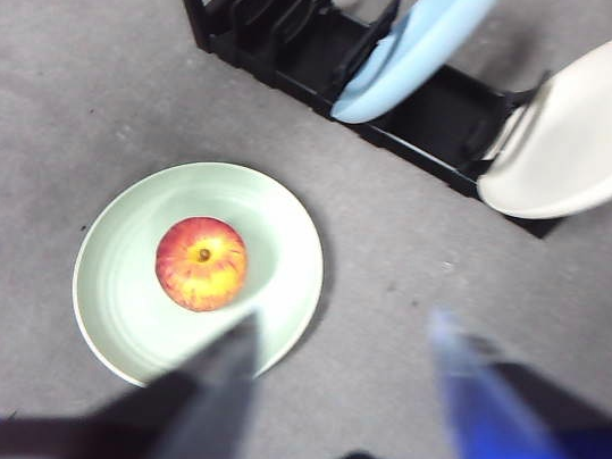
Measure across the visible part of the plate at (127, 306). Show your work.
Actual size ≈ 19.8 cm
Edges: (73, 282), (323, 260)
Apparent size = sqrt((323 - 73)^2 + (282 - 260)^2) = 251 px
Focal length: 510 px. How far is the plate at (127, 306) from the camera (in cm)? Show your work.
Depth = focal length * actual size / apparent size = 510 * 19.8 / 251 = 40.2 cm
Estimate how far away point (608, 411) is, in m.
0.420
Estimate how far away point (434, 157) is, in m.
0.498
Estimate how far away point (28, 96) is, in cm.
50.3
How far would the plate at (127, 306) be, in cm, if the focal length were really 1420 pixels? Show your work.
Depth = focal length * actual size / apparent size = 1420 * 19.8 / 251 = 112.0 cm
